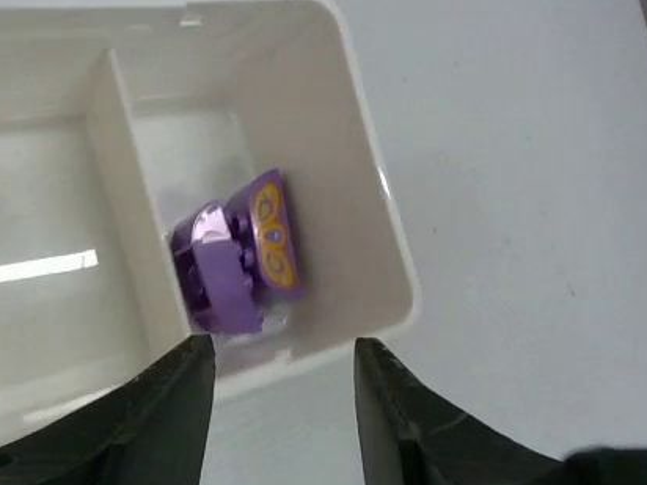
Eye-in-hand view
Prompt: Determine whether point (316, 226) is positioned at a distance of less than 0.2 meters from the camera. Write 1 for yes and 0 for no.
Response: 0

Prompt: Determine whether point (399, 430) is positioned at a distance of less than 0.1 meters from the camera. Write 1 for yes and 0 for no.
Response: 1

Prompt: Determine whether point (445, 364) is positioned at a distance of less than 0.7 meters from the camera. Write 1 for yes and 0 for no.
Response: 1

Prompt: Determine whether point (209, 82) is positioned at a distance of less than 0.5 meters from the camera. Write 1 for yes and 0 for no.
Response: 1

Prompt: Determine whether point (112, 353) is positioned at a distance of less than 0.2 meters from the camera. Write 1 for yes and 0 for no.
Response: 0

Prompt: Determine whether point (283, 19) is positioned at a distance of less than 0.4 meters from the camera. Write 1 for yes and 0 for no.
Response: 1

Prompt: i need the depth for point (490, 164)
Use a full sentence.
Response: From the viewpoint of this photo, point (490, 164) is 0.414 meters away.

